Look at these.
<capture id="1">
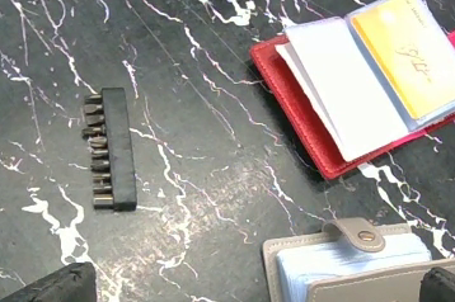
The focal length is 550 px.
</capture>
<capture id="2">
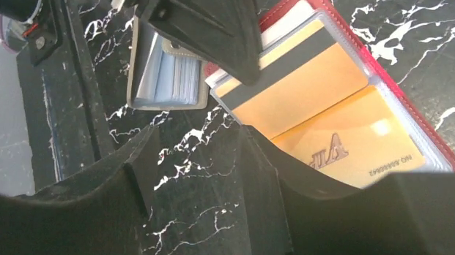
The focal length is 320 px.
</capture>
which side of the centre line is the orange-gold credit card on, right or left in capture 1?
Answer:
right
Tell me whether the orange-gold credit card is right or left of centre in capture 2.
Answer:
right
